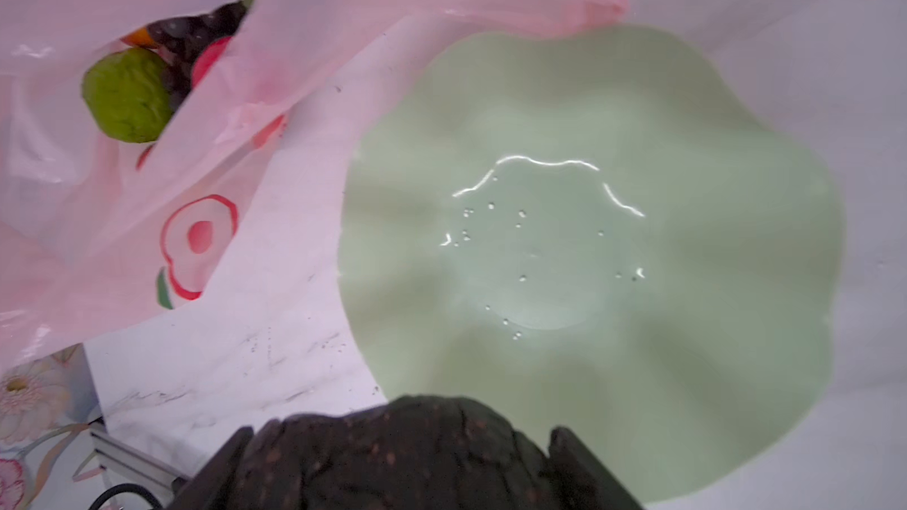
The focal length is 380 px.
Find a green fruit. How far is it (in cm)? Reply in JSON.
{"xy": [124, 96], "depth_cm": 29.8}
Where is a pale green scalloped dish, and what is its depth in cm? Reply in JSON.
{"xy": [592, 239], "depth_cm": 22.2}
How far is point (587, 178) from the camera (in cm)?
21.7
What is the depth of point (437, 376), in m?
0.25
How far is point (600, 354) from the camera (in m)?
0.23
